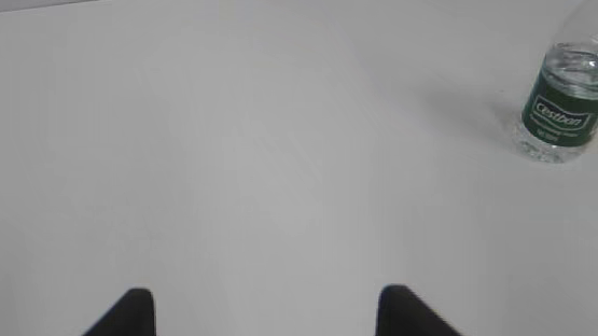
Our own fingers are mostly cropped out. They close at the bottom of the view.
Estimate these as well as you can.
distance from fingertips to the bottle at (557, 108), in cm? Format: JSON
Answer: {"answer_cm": 39.4}
